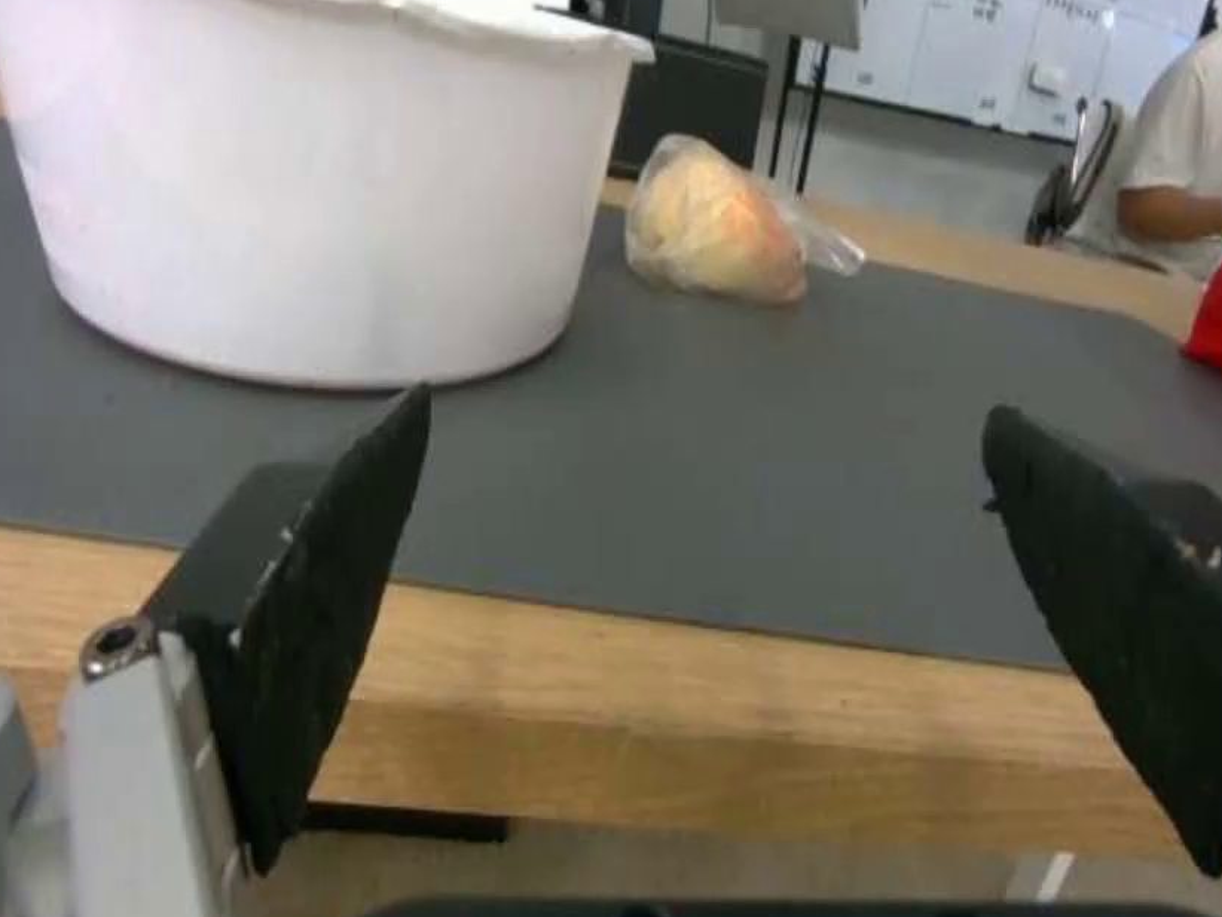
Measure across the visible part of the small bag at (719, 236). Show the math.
Physical size ≈ 10.6 cm
Edge pixels: (634, 185), (806, 289)
Size in pixels = √((806 − 634)² + (289 − 185)²) = 201 px
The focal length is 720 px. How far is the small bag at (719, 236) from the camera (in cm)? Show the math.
Distance = focal length × physical size ÷ size in pixels = 720 × 10.6 ÷ 201 = 38.0 cm
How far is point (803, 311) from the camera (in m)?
0.398
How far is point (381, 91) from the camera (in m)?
0.187
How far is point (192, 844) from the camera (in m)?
0.060
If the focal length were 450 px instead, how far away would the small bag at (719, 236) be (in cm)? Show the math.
Distance = focal length × physical size ÷ size in pixels = 450 × 10.6 ÷ 201 = 23.7 cm
